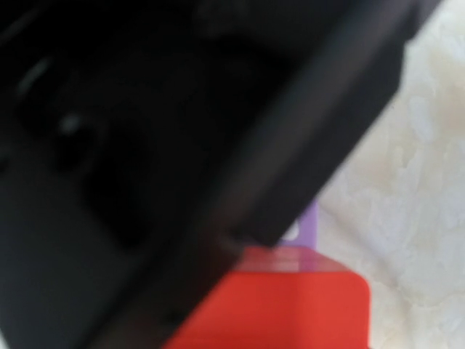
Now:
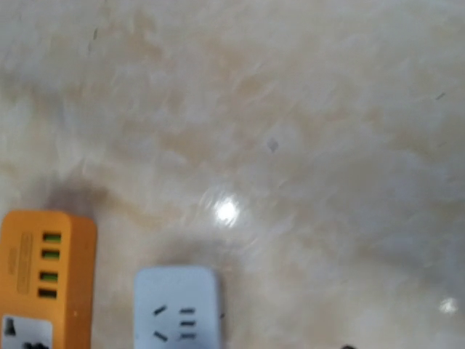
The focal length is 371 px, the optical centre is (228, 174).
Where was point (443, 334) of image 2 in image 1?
out of view
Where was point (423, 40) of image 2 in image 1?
out of view
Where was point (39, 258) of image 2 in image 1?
out of view
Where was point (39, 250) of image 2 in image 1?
out of view
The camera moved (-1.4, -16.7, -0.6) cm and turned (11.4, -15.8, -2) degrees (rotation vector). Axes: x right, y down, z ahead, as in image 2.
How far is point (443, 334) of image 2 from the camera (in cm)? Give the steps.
Same point in image 1: out of view, so can't triangulate
Estimated depth ≈ 18.9 cm
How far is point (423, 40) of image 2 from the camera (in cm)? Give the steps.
Same point in image 1: out of view, so can't triangulate
Estimated depth ≈ 23.8 cm
